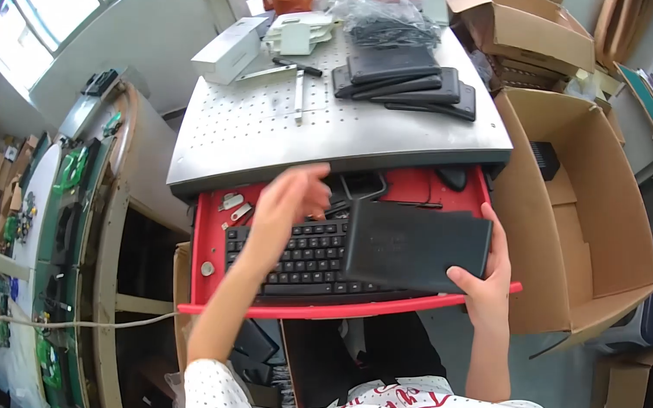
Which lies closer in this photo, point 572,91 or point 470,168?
point 470,168

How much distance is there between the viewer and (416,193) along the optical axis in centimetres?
45.3

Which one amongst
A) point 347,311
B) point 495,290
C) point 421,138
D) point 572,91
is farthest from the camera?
point 572,91

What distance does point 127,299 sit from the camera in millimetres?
605

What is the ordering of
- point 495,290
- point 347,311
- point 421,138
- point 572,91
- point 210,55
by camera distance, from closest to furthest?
point 495,290 < point 347,311 < point 421,138 < point 210,55 < point 572,91

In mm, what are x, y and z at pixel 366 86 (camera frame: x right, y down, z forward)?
(68, -207, 430)

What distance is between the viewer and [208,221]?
1.641 feet

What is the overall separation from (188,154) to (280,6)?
1.548 feet

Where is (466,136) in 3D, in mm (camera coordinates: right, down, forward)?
(236, -118, 394)

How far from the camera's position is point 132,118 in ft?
2.49

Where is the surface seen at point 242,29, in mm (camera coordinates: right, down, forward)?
(-202, -412, 502)

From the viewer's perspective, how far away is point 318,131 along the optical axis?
434 mm

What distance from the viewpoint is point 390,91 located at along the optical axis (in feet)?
1.38

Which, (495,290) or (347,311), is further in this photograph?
(347,311)

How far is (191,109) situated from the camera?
0.52 meters

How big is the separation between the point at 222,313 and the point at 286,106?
1.208 ft

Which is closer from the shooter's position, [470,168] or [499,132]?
[499,132]

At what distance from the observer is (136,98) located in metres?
0.83

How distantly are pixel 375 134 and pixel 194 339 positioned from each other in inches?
16.22

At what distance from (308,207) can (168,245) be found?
1.39 metres

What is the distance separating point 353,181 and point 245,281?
0.27 meters

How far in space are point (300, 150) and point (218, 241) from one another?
0.785 feet

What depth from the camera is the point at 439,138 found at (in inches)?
15.73
